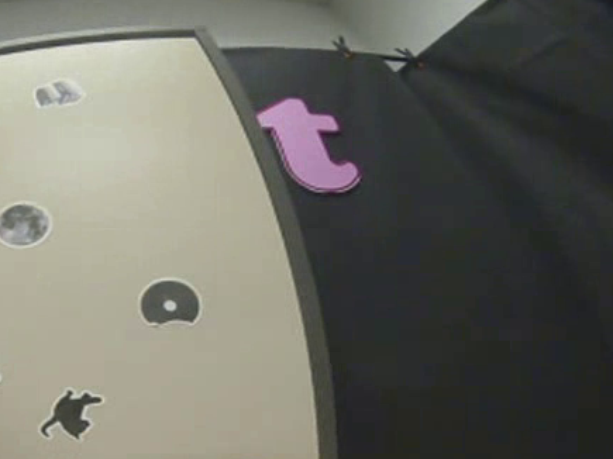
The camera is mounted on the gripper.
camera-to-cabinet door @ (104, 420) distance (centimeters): 29
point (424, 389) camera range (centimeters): 93
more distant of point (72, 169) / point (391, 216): point (391, 216)
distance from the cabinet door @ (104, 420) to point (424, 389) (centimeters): 79
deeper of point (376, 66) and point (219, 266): point (376, 66)
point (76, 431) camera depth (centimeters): 28
